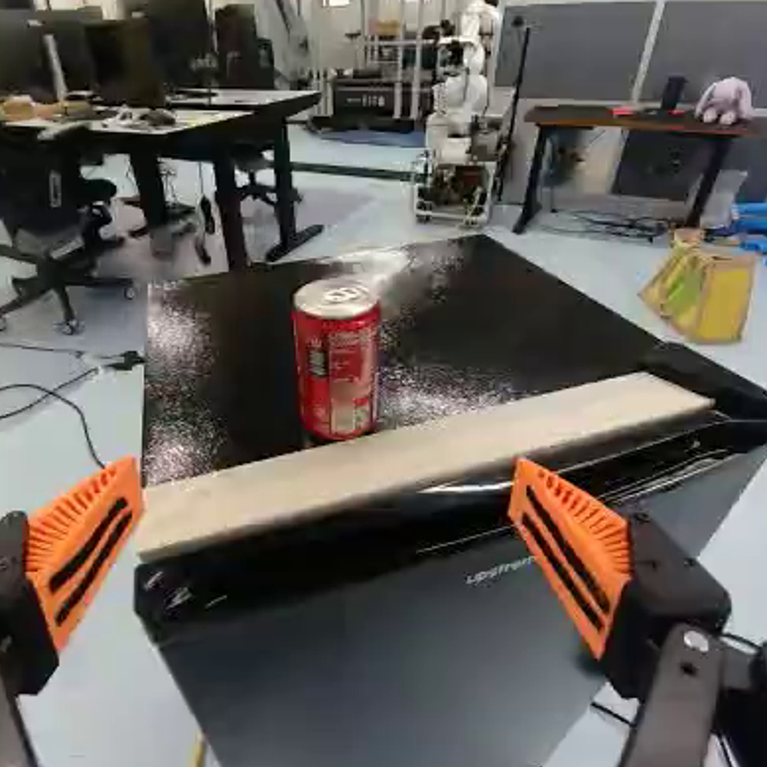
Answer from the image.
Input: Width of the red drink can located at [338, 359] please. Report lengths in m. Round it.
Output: 0.05 m.
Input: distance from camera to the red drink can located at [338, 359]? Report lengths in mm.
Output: 300 mm.
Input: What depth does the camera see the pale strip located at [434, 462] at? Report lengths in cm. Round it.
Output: 32 cm.
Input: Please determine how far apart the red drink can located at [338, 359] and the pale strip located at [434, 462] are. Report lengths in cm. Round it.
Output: 10 cm.
